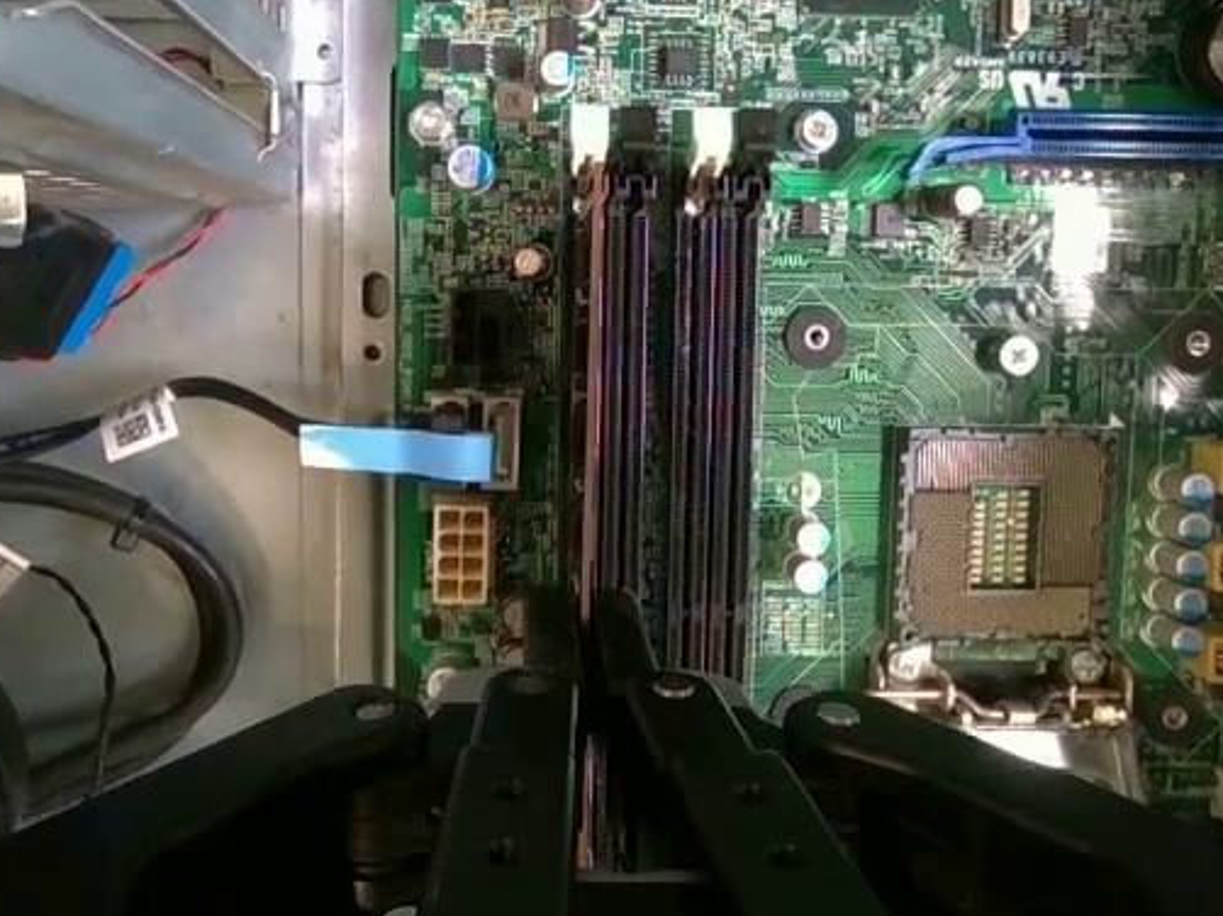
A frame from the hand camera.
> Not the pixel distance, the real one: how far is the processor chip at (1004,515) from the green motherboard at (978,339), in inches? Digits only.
1.4
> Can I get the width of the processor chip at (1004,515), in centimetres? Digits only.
4.1
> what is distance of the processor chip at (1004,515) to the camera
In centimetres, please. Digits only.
18.7
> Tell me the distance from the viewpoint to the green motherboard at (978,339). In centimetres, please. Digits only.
18.5
